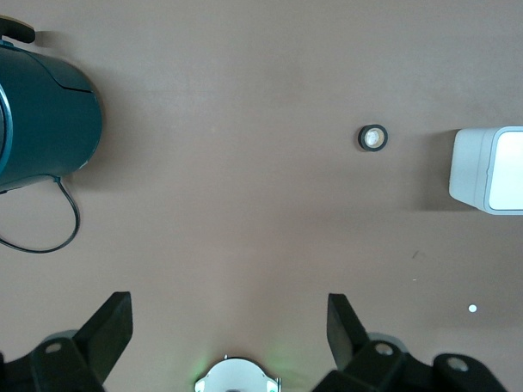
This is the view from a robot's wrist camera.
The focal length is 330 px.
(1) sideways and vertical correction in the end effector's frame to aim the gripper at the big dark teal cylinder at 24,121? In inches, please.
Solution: 11.3 in to the left, then 5.0 in up.
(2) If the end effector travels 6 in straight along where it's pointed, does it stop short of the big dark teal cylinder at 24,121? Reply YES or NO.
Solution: YES.
